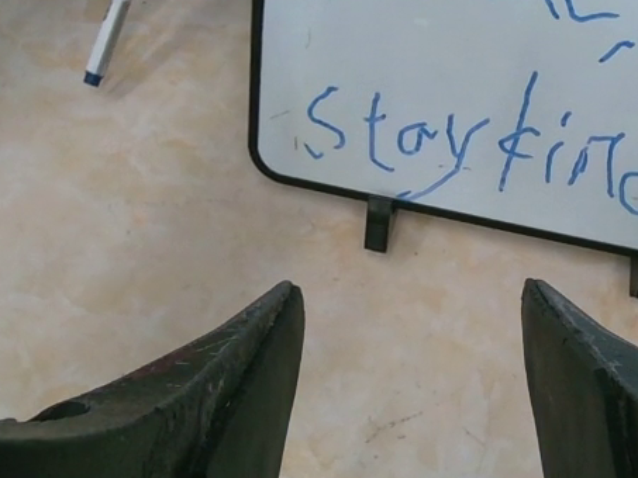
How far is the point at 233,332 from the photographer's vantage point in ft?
0.369

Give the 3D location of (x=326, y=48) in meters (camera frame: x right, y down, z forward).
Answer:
(0.004, -0.095, 0.302)

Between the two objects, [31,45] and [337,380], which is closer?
[337,380]

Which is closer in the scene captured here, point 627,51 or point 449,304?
point 627,51

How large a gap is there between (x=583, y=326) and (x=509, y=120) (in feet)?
0.688

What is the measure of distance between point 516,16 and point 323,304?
182 millimetres

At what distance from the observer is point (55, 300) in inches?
14.03

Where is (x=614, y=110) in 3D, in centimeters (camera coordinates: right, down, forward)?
(14.4, -6.3, 27.5)

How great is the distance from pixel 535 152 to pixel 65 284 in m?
0.262

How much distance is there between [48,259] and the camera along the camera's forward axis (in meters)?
0.366

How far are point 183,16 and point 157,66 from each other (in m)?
0.045

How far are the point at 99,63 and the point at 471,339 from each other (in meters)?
0.270

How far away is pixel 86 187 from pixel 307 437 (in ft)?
0.635

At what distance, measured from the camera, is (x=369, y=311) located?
1.122ft

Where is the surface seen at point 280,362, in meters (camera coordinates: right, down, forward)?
(-0.007, 0.025, 0.128)

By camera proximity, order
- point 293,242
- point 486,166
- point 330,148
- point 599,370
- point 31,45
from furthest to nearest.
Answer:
point 31,45 > point 293,242 > point 330,148 > point 486,166 > point 599,370

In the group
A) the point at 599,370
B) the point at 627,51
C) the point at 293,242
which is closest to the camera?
the point at 599,370

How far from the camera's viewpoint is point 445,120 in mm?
304

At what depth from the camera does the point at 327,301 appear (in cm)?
34.6

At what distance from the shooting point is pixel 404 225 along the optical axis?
0.359 meters

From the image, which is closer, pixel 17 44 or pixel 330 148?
pixel 330 148

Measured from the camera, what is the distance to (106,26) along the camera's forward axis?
1.238ft

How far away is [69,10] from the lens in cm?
43.4
